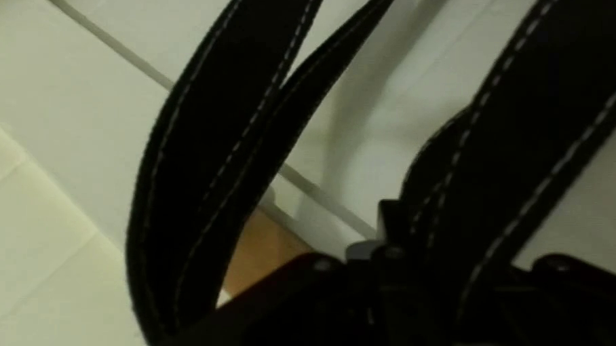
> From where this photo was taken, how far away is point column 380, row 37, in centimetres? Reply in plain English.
The camera is 35 cm from point column 380, row 37.
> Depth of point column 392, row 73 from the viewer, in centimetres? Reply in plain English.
34 cm, roughly.
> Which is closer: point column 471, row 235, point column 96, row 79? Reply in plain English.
Point column 471, row 235 is in front.
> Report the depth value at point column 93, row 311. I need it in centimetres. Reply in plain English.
It's roughly 28 cm from the lens.
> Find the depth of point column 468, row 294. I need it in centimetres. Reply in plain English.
It's 11 cm away.
